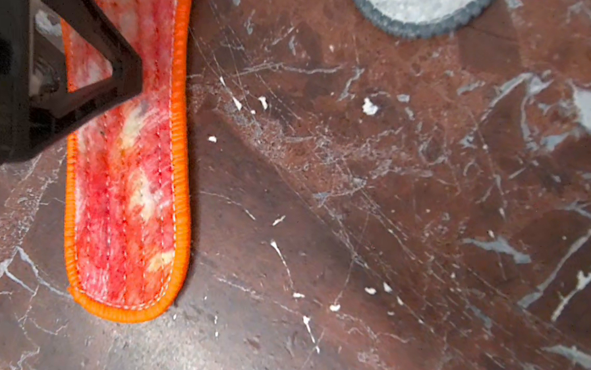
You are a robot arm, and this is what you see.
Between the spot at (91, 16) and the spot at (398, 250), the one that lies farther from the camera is the spot at (398, 250).
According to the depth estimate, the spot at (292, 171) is 179 mm from the camera.
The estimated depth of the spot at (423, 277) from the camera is 169 mm.
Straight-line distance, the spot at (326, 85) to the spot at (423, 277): 78 mm.
